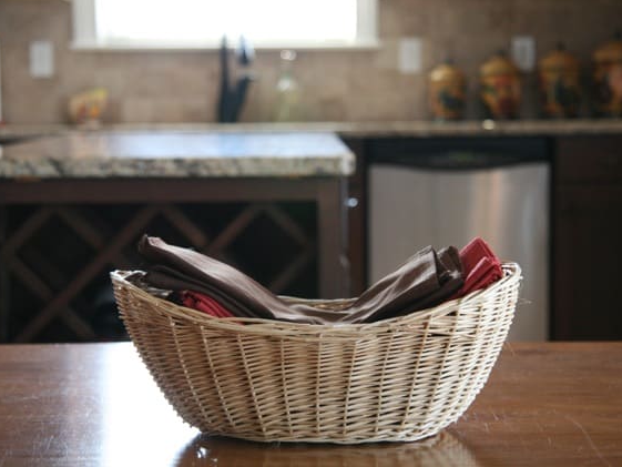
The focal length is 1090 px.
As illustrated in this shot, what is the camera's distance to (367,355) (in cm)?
76

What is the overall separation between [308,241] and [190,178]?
29 centimetres

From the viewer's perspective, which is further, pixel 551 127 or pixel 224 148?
pixel 551 127

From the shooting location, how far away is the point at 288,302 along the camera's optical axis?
0.97 metres

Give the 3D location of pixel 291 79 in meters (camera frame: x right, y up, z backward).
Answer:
(-0.09, 0.66, -4.67)

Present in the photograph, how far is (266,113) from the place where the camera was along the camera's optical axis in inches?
186

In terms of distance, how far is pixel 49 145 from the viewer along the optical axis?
285 centimetres

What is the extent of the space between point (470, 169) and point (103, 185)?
6.79 feet

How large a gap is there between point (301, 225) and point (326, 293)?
35 centimetres

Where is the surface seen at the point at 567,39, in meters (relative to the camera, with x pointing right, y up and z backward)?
(1.11, 0.84, -4.71)

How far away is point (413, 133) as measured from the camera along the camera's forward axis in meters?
4.02

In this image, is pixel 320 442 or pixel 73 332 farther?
pixel 73 332

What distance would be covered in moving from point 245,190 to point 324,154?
0.18 meters

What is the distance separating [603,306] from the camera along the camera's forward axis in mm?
4051

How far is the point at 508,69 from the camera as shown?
4487 mm

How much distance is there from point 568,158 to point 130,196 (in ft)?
7.18

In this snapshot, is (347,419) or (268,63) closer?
(347,419)

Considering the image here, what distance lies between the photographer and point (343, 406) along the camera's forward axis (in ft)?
2.53

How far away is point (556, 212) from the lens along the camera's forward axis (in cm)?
401

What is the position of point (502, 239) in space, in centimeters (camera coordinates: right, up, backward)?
(71, -2, -401)

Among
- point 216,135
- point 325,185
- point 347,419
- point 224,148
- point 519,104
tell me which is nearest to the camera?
point 347,419

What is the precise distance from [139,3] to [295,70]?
2.49ft

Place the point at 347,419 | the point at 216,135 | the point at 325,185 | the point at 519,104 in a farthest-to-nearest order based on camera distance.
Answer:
the point at 519,104
the point at 216,135
the point at 325,185
the point at 347,419
